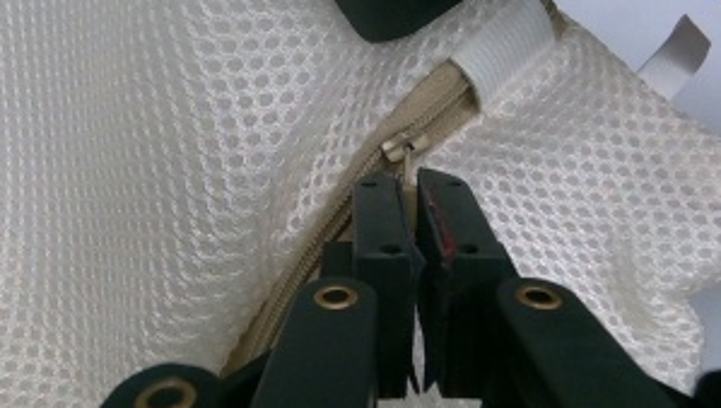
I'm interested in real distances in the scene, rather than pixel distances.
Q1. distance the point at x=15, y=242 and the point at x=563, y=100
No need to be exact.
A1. Straight line: 17 cm.

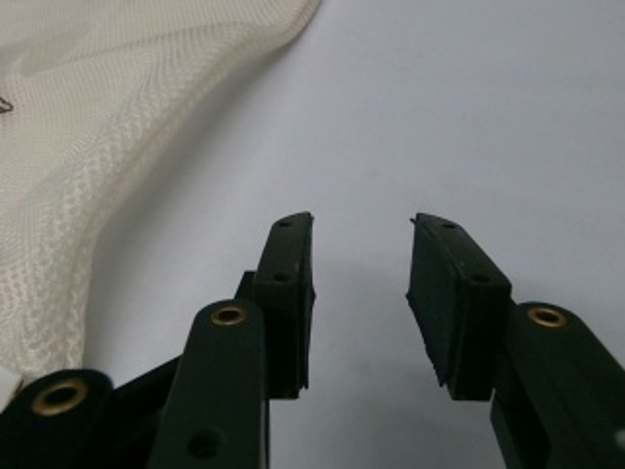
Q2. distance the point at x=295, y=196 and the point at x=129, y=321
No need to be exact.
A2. Straight line: 8 cm.

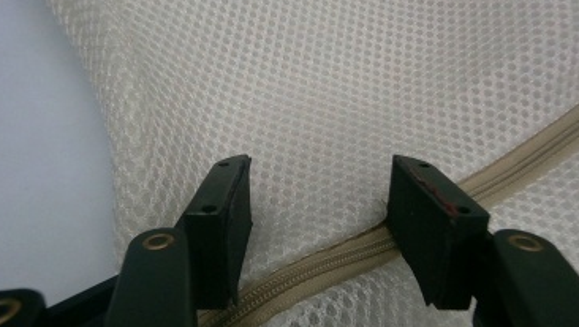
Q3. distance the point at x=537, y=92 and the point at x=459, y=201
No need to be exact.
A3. Straight line: 10 cm.

